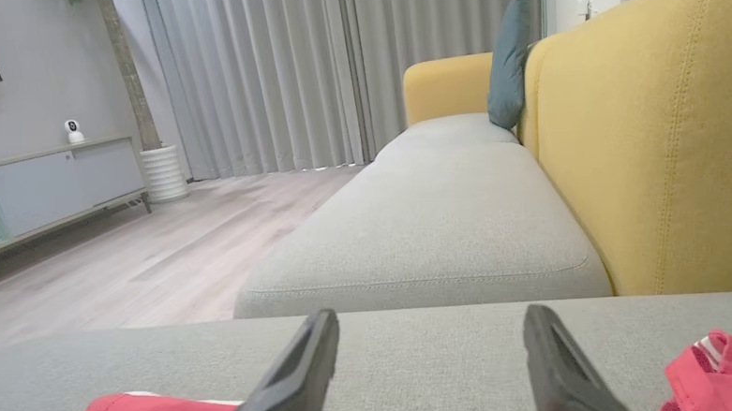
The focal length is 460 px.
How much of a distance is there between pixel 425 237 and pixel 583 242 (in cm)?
23.9

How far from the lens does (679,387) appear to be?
20.0 centimetres

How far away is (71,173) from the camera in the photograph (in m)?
2.709

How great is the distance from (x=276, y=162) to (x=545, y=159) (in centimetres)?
319.9

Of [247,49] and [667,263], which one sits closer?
[667,263]

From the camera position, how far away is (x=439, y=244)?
26.76 inches

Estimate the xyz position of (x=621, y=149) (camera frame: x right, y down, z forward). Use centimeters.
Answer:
(33.1, -7.5, 58.2)

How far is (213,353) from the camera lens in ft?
1.426

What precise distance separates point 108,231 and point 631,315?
305.2 cm

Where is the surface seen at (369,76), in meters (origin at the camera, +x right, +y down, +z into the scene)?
(0.045, -0.995, 3.855)

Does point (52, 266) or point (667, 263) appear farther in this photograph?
point (52, 266)

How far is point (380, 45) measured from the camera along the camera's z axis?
148.95 inches

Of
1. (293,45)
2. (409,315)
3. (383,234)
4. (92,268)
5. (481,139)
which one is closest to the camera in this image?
(409,315)

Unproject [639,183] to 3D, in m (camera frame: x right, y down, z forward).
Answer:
(0.328, -0.030, 0.529)

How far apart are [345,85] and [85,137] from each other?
181.8 cm

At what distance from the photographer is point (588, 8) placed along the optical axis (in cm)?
211.8

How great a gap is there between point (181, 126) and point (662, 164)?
4274 mm

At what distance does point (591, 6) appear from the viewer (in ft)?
6.722

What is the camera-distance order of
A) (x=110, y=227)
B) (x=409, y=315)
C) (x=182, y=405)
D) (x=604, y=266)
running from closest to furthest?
(x=182, y=405) → (x=409, y=315) → (x=604, y=266) → (x=110, y=227)

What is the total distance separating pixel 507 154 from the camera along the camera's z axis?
1.327 meters

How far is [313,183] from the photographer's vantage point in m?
3.409

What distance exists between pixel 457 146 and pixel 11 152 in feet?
8.443

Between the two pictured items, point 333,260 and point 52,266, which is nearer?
point 333,260
